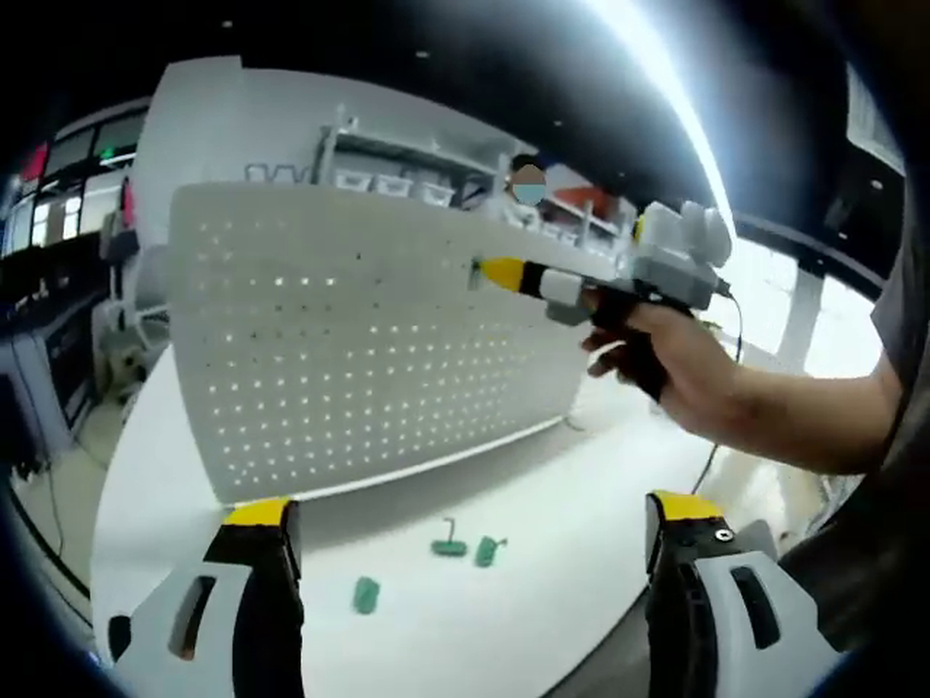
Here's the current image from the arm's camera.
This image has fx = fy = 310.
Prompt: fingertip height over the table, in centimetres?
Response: Roughly 24.6 cm

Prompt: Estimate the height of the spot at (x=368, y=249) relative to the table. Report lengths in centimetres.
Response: Roughly 31.8 cm

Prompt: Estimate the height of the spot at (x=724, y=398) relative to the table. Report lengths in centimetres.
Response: Roughly 29.3 cm

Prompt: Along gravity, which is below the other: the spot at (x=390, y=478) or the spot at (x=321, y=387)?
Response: The spot at (x=390, y=478)

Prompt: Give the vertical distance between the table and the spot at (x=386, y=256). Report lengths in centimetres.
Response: Roughly 31.2 cm

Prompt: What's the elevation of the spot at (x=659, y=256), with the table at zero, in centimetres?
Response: Roughly 36.1 cm

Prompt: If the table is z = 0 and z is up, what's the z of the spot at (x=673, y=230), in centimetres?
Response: Roughly 38.2 cm

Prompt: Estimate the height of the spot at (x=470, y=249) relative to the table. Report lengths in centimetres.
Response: Roughly 33.2 cm

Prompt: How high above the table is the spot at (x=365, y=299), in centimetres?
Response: Roughly 26.5 cm

